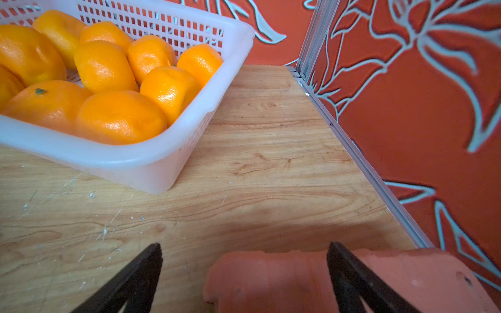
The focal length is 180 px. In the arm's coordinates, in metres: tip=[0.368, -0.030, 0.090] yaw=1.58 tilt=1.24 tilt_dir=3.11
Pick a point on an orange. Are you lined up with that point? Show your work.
Orange: pixel (119, 118)
Where the gripper would land, going straight down: (242, 263)
Gap right in the image ≈ -0.109 m
Gap up in the image ≈ 0.092 m
Image right, in the arm's axes = (cos(yaw), sin(yaw)) = (cos(1.58), sin(1.58)) = (-0.009, 1.000)
Image up, in the arm's axes = (-sin(yaw), cos(yaw)) = (-1.000, -0.009)
Move = gap right * image right + gap up * image up = -0.109 * (-0.009, 1.000) + 0.092 * (-1.000, -0.009) = (-0.091, -0.110) m
Goal = tip + move = (0.368, -0.030) + (-0.091, -0.110) = (0.277, -0.140) m
Length of the move = sqrt((-0.091)^2 + (-0.110)^2) = 0.143 m
Lined up (within 0.02 m)? 0.143 >= 0.02, so no
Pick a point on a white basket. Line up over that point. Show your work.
White basket: pixel (84, 154)
Where the gripper would land, going straight down: (242, 263)
Gap right in the image ≈ -0.083 m
Gap up in the image ≈ 0.028 m
Image right, in the arm's axes = (cos(yaw), sin(yaw)) = (cos(1.58), sin(1.58)) = (-0.009, 1.000)
Image up, in the arm's axes = (-sin(yaw), cos(yaw)) = (-1.000, -0.009)
Move = gap right * image right + gap up * image up = -0.083 * (-0.009, 1.000) + 0.028 * (-1.000, -0.009) = (-0.027, -0.083) m
Goal = tip + move = (0.368, -0.030) + (-0.027, -0.083) = (0.341, -0.113) m
Length of the move = sqrt((-0.027)^2 + (-0.083)^2) = 0.087 m
Lined up before moving (within 0.02 m)? 0.087 >= 0.02, so no
